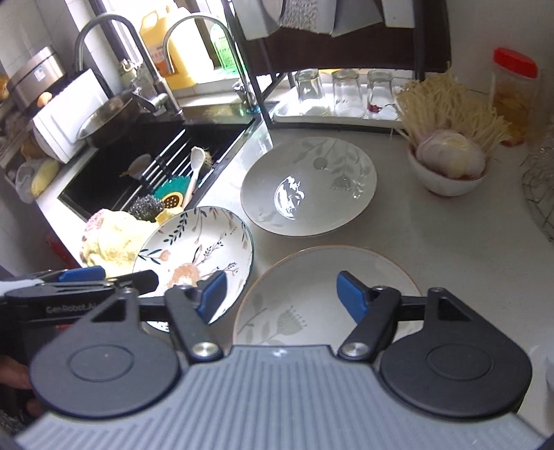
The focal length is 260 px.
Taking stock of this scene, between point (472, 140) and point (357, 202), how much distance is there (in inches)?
6.87

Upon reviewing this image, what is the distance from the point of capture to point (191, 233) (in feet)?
1.204

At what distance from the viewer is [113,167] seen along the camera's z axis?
83.6cm

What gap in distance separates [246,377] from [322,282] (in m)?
0.226

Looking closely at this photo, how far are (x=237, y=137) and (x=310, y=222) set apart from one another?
332 mm

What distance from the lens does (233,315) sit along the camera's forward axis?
0.282 meters

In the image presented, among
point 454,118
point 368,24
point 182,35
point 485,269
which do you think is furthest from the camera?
point 182,35

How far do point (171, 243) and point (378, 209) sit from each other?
0.300 meters

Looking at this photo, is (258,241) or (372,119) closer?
(258,241)

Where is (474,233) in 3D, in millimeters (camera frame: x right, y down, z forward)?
(248, 23, 262)

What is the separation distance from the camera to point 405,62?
0.327m

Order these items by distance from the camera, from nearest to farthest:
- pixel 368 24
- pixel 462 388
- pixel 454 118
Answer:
pixel 462 388 < pixel 454 118 < pixel 368 24

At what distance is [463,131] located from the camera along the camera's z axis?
0.249 meters

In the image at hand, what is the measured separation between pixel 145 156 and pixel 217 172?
2.011 ft

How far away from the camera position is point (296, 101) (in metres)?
0.508

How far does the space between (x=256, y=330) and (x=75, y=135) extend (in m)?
1.041

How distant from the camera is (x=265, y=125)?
1.690 ft

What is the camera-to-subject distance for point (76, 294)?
120 millimetres

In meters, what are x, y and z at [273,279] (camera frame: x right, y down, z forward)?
(-0.008, 0.067, 0.264)

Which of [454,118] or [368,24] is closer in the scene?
[454,118]

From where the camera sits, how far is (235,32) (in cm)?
34.1

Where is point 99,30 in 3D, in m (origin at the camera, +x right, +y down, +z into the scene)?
(-0.845, -0.860, 0.728)

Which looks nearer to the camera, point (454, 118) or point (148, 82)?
point (454, 118)
